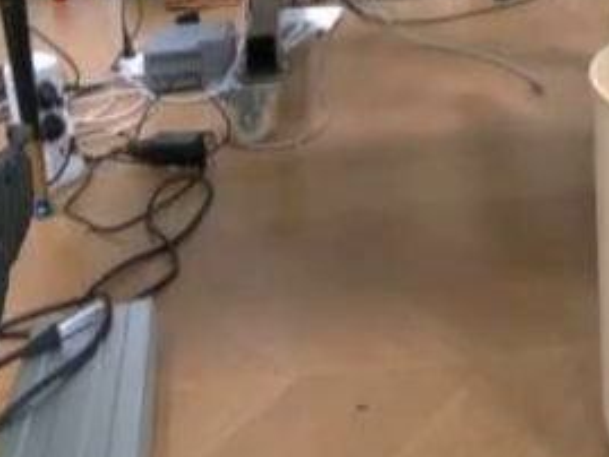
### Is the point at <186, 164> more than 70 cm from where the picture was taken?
Yes.

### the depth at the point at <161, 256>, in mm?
I'd estimate 994 mm.

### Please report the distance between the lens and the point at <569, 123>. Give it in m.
1.169 m.

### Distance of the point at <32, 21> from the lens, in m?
That's 2.215 m.

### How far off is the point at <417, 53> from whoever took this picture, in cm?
About 151.7 cm.

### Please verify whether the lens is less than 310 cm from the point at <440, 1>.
Yes.

